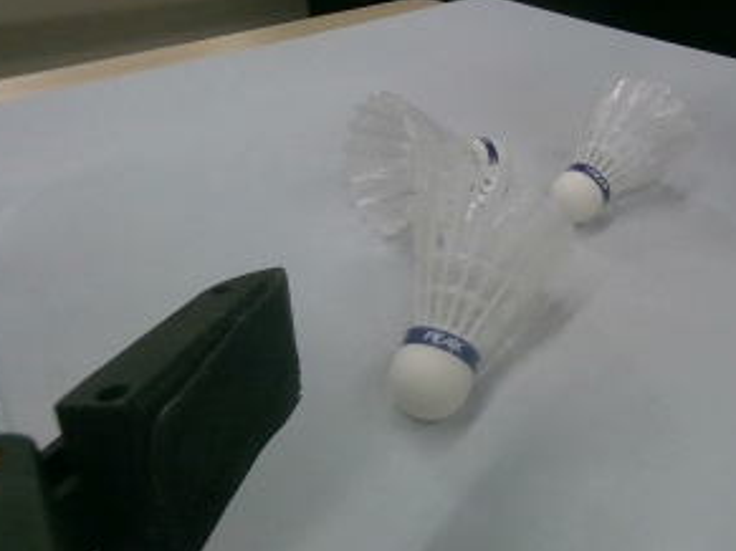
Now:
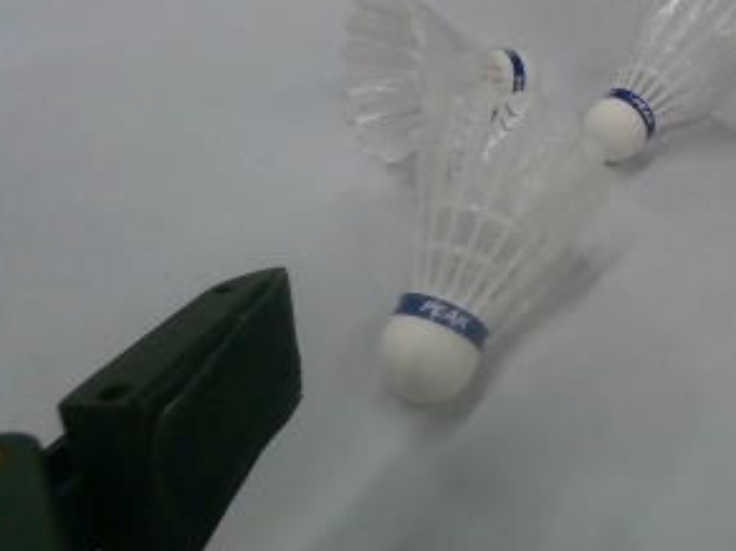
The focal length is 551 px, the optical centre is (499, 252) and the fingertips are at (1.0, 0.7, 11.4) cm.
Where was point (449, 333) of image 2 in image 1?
[447, 356]
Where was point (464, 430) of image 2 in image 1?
[464, 443]
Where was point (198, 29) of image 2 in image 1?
[218, 138]
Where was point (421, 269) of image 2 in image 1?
[421, 307]
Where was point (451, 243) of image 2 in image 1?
[445, 285]
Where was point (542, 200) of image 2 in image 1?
[517, 247]
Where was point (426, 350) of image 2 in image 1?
[429, 370]
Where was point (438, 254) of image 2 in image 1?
[435, 294]
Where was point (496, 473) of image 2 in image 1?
[494, 476]
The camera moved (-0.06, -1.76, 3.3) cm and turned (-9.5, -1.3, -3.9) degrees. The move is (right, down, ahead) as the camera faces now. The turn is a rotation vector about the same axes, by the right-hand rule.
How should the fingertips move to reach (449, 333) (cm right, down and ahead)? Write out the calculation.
Same point in image 1: (447, 356)
Lens distortion: small
With the camera's turn undone = (447, 356) rotated by (9.5, 1.3, 3.9) degrees = (457, 260)
Parallax in y = 260 - 333 = -73 px
Pixels from centre = 260 - 252 = 8 px
Depth = (focal length * move down - pixels from centre * move ahead) / parallax = (551 * (-1.76) - 8 * 3.3) / (-73) = (-969.76 - 26.4) / (-73) = -996.16 / (-73) = 13.6 cm
Right of the camera = (x - centre x) * depth / focal length = (449 - 499) * 13.6 / 551 = -1.2 cm
Down from the camera = (y - centre y) * depth / focal length = (333 - 252) * 13.6 / 551 = 2.0 cm
From the fingertips = (right, down, depth) - fingertips = (-1.2, 2.0, 13.6) - (1.0, 0.7, 11.4) = (-2.2, 1.3, 2.2) cm
If I closed now, would that point be between the fingertips? no
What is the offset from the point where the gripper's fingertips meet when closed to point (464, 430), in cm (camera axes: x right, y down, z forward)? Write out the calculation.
Same point in image 1: (464, 443)
Lens distortion: small
With the camera's turn undone = (464, 443) rotated by (9.5, 1.3, 3.9) degrees = (468, 343)
Parallax in y = 343 - 430 = -87 px
Pixels from centre = 343 - 252 = 91 px
Depth = (focal length * move down - pixels from centre * move ahead) / parallax = (551 * (-1.76) - 91 * 3.3) / (-87) = (-969.76 - 300.3) / (-87) = -1270.06 / (-87) = 14.6 cm
Right of the camera = (x - centre x) * depth / focal length = (464 - 499) * 14.6 / 551 = -0.9 cm
Down from the camera = (y - centre y) * depth / focal length = (430 - 252) * 14.6 / 551 = 4.7 cm
From the fingertips = (right, down, depth) - fingertips = (-0.9, 4.7, 14.6) - (1.0, 0.7, 11.4) = (-1.9, 4.0, 3.2) cm
If I closed now, would that point be between the fingertips? no
